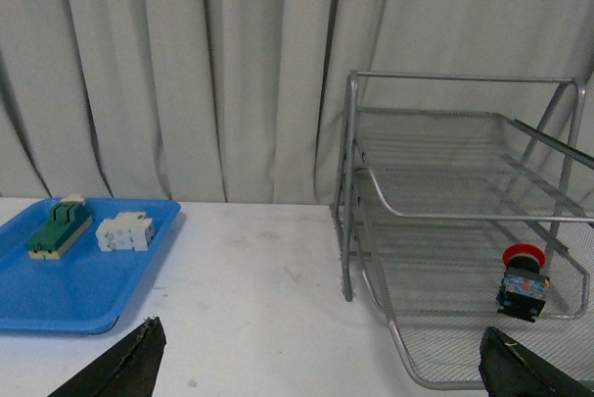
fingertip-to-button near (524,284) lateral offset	215 millimeters right
